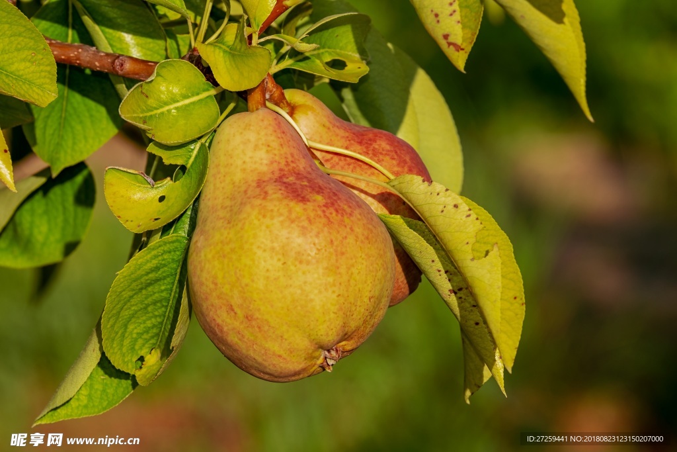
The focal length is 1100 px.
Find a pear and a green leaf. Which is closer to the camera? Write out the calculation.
Pear: pixel (283, 255), depth: about 38.2 cm
Green leaf: pixel (449, 286), depth: about 42.2 cm
Depths: 38.2 < 42.2
Closer to the camera: pear
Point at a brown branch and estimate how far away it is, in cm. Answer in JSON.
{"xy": [100, 59], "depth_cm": 45.1}
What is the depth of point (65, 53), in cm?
45.4
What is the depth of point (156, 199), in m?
0.405
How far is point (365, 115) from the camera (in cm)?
51.5
